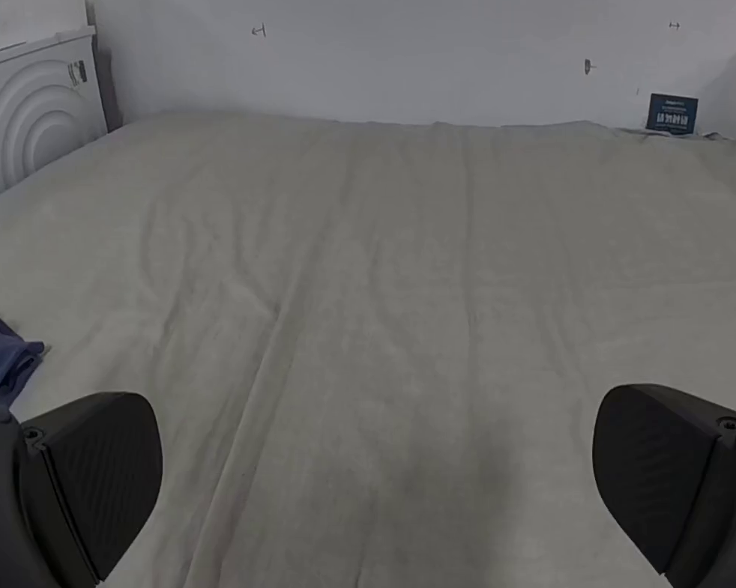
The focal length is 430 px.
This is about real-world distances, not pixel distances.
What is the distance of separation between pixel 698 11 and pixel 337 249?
48.84 inches

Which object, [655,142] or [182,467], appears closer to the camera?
[182,467]

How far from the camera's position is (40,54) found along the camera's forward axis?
0.865 m

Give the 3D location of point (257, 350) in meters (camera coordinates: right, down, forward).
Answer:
(-0.123, 0.066, 0.471)

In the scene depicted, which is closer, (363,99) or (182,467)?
(182,467)

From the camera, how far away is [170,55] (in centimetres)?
116.5

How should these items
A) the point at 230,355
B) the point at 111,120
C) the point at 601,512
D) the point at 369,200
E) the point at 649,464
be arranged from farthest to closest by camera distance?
1. the point at 111,120
2. the point at 369,200
3. the point at 230,355
4. the point at 601,512
5. the point at 649,464

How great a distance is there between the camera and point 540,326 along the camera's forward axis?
479 mm

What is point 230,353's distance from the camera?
466mm

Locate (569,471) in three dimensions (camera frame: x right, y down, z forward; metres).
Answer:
(0.174, 0.169, 0.343)

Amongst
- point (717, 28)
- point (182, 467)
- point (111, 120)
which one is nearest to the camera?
point (182, 467)

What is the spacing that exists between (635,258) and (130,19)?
1596 millimetres

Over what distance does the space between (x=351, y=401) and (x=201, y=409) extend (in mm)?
150

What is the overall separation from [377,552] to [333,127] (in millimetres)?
997

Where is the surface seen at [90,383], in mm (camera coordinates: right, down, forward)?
(-308, 118, 417)

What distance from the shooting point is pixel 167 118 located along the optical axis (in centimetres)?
116.9

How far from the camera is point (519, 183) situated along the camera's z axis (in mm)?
766

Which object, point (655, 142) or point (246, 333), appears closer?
point (246, 333)

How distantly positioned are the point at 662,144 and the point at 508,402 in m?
0.933

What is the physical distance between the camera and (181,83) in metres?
1.222

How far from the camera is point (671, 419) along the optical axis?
0.230 ft

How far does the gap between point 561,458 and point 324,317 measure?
0.301m

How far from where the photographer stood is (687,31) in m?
0.832
